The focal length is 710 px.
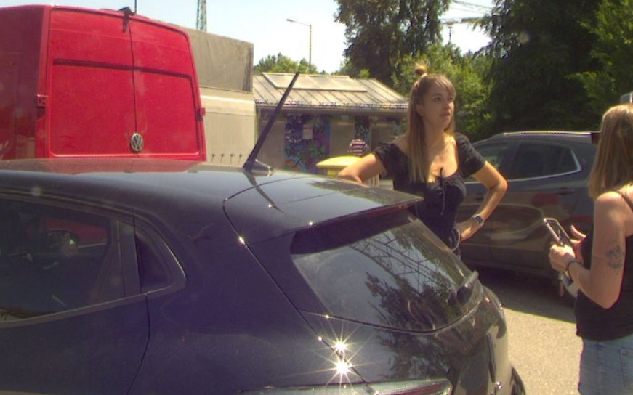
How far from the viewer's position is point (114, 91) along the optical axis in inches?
207

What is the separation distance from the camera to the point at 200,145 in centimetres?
614

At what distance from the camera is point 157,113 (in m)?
5.62

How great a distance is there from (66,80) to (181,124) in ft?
3.93

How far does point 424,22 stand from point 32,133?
63.9 metres

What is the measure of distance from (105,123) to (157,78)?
684mm

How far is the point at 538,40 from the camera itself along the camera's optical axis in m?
54.6

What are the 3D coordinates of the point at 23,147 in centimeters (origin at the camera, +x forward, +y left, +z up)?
(474, 202, 32)

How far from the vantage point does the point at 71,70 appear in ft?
16.2

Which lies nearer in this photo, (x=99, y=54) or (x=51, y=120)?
(x=51, y=120)

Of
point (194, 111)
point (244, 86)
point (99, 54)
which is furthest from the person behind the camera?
point (244, 86)

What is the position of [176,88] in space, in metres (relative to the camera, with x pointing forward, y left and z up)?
(5.87, 1.18, 0.88)

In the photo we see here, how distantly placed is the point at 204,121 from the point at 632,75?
1184 inches

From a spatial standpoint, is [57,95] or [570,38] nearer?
[57,95]

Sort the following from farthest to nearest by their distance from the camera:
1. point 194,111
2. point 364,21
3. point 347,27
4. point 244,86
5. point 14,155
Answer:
point 347,27
point 364,21
point 244,86
point 194,111
point 14,155

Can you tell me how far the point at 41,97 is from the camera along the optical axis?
4.73 m

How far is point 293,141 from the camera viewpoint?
2941 centimetres

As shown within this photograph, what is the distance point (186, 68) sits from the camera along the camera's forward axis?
599 cm

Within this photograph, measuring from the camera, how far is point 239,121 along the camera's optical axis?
30.1 ft

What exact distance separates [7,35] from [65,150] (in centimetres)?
93

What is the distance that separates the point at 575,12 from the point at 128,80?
50.0 m

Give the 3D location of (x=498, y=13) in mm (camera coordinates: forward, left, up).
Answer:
(53345, -13368, 13161)

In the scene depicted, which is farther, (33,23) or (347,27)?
(347,27)
